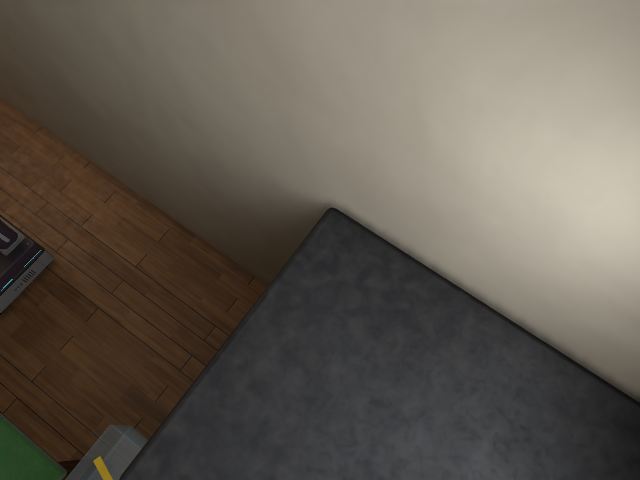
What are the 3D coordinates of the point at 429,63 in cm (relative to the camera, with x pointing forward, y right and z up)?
(68.7, 15.5, 25.0)

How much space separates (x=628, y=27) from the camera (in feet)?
1.613

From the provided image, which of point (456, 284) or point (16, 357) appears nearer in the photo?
point (456, 284)

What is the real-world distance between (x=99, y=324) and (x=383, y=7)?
2.293m

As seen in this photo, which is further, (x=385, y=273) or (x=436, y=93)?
(x=385, y=273)

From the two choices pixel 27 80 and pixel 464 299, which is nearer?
pixel 464 299

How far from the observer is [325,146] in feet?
3.443

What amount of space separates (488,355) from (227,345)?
0.603m

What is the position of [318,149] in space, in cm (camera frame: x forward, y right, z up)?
(107.9, -0.3, 20.1)

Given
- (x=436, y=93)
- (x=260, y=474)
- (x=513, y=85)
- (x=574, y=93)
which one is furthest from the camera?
(x=260, y=474)

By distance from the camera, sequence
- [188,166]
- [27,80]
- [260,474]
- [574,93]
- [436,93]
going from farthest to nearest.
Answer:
[27,80] → [188,166] → [260,474] → [436,93] → [574,93]

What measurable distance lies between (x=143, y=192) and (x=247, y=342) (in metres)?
1.763

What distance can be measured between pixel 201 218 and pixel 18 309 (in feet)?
3.606

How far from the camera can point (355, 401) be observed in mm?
1076

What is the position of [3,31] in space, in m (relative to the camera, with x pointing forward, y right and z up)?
(1.815, -1.183, 0.779)

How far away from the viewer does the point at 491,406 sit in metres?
1.082

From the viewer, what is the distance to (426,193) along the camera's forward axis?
0.957m

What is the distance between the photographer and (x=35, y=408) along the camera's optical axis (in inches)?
90.67

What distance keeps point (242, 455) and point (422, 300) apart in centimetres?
53.4

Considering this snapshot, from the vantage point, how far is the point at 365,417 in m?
1.064

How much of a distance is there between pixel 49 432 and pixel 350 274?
1902 mm

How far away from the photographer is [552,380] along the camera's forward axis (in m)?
1.108

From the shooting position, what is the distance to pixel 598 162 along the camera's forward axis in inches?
25.47
